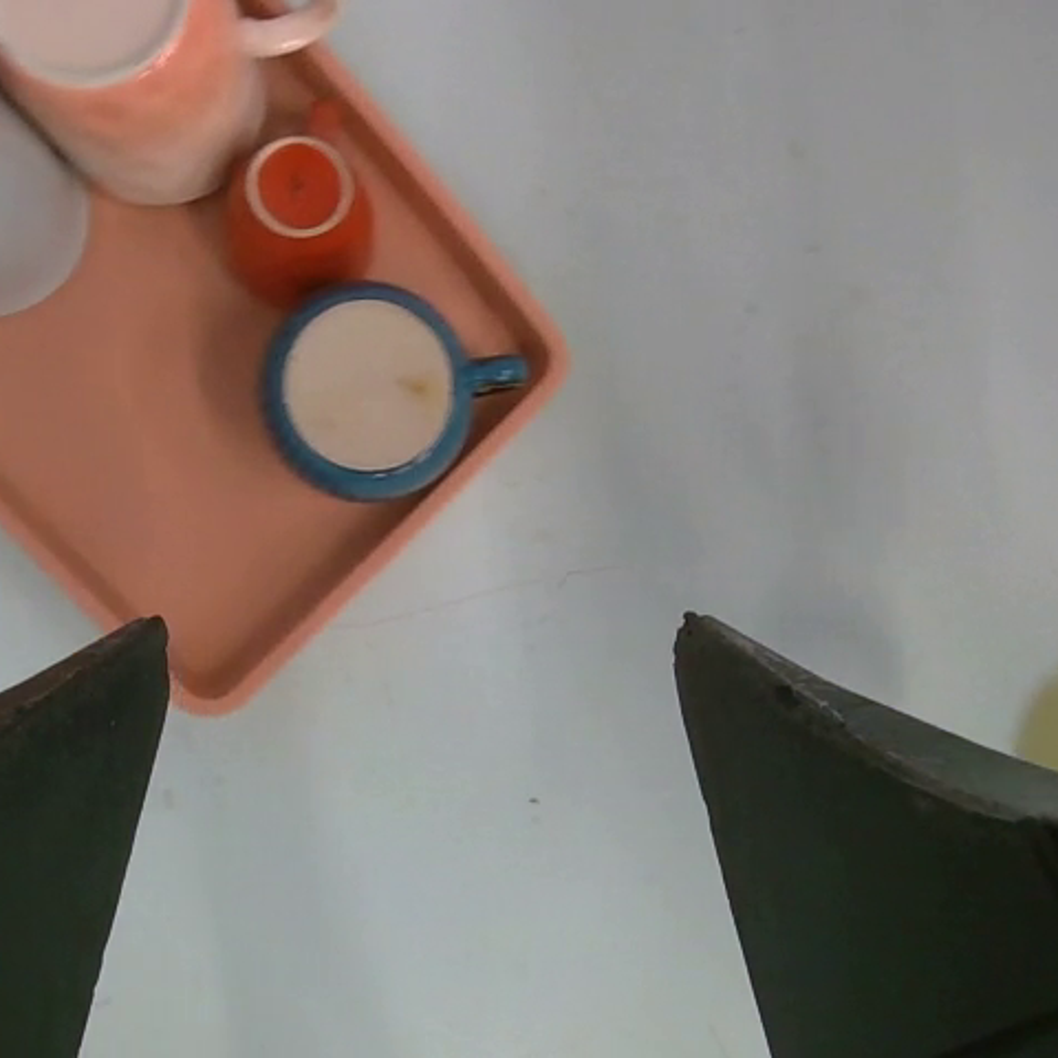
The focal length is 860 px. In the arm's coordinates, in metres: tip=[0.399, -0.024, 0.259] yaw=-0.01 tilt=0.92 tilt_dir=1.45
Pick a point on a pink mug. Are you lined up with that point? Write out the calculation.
Pink mug: pixel (131, 76)
Going straight down, the gripper lands at: (345, 586)
Gap right in the image ≈ -0.073 m
Gap up in the image ≈ 0.168 m
Image right, in the arm's axes = (cos(yaw), sin(yaw)) = (cos(-0.01), sin(-0.01)) = (1.000, -0.010)
Image up, in the arm's axes = (-sin(yaw), cos(yaw)) = (0.010, 1.000)
Move = gap right × image right + gap up × image up = -0.073 × (1.000, -0.010) + 0.168 × (0.010, 1.000) = (-0.071, 0.169) m
Goal = tip + move = (0.399, -0.024) + (-0.071, 0.169) = (0.328, 0.145) m
Length of the move = √((-0.071)² + 0.169²) = 0.183 m
Lined up (within 0.02 m)? 0.183 ≥ 0.02, so no
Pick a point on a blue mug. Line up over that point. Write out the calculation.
Blue mug: pixel (366, 397)
Going straight down, the gripper lands at: (345, 586)
Gap right in the image ≈ 0.006 m
Gap up in the image ≈ 0.071 m
Image right, in the arm's axes = (cos(yaw), sin(yaw)) = (cos(-0.01), sin(-0.01)) = (1.000, -0.010)
Image up, in the arm's axes = (-sin(yaw), cos(yaw)) = (0.010, 1.000)
Move = gap right × image right + gap up × image up = 0.006 × (1.000, -0.010) + 0.071 × (0.010, 1.000) = (0.007, 0.071) m
Goal = tip + move = (0.399, -0.024) + (0.007, 0.071) = (0.406, 0.047) m
Length of the move = √(0.007² + 0.071²) = 0.071 m
Already lined up (within 0.02 m)? 0.071 ≥ 0.02, so no
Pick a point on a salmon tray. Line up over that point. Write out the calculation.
Salmon tray: pixel (162, 552)
Going straight down, the gripper lands at: (345, 586)
Gap right in the image ≈ -0.077 m
Gap up in the image ≈ 0.015 m
Image right, in the arm's axes = (cos(yaw), sin(yaw)) = (cos(-0.01), sin(-0.01)) = (1.000, -0.010)
Image up, in the arm's axes = (-sin(yaw), cos(yaw)) = (0.010, 1.000)
Move = gap right × image right + gap up × image up = -0.077 × (1.000, -0.010) + 0.015 × (0.010, 1.000) = (-0.077, 0.016) m
Goal = tip + move = (0.399, -0.024) + (-0.077, 0.016) = (0.322, -0.008) m
Length of the move = √((-0.077)² + 0.016²) = 0.079 m
Already lined up (within 0.02 m)? 0.079 ≥ 0.02, so no
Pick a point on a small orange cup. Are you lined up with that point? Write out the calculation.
Small orange cup: pixel (298, 208)
Going straight down, the gripper lands at: (345, 586)
Gap right in the image ≈ -0.019 m
Gap up in the image ≈ 0.143 m
Image right, in the arm's axes = (cos(yaw), sin(yaw)) = (cos(-0.01), sin(-0.01)) = (1.000, -0.010)
Image up, in the arm's axes = (-sin(yaw), cos(yaw)) = (0.010, 1.000)
Move = gap right × image right + gap up × image up = -0.019 × (1.000, -0.010) + 0.143 × (0.010, 1.000) = (-0.018, 0.143) m
Goal = tip + move = (0.399, -0.024) + (-0.018, 0.143) = (0.381, 0.119) m
Length of the move = √((-0.018)² + 0.143²) = 0.144 m
Lined up (within 0.02 m)? 0.144 ≥ 0.02, so no
